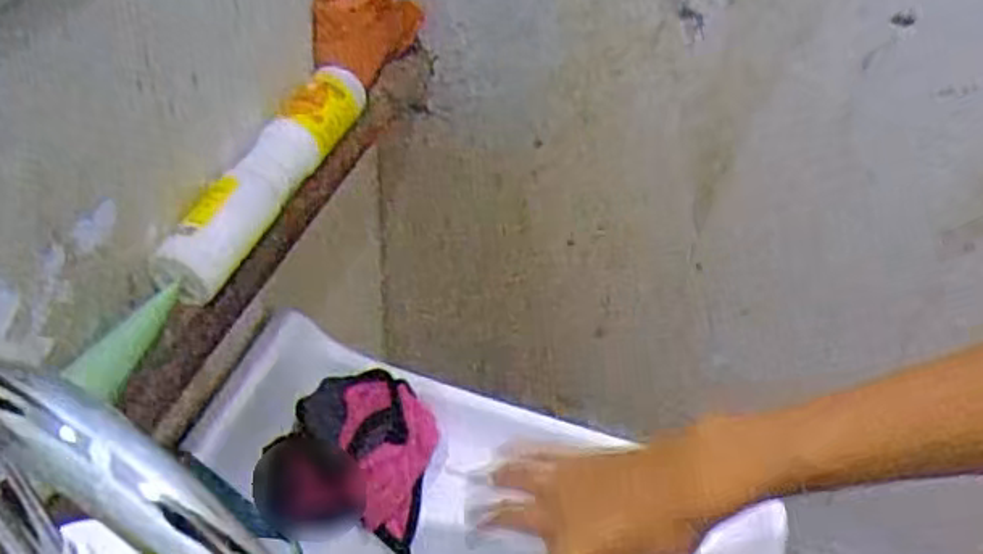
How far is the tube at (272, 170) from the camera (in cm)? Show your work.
Edges: (347, 70), (175, 284)
Actual size ≈ 17.5 cm
Size in the image = √((347 − 175)² + (284 − 70)²) = 275 px
Focal length ≈ 940 px
Distance = focal length × actual size ÷ size in the image = 940 × 17.5 ÷ 275 = 59.8 cm
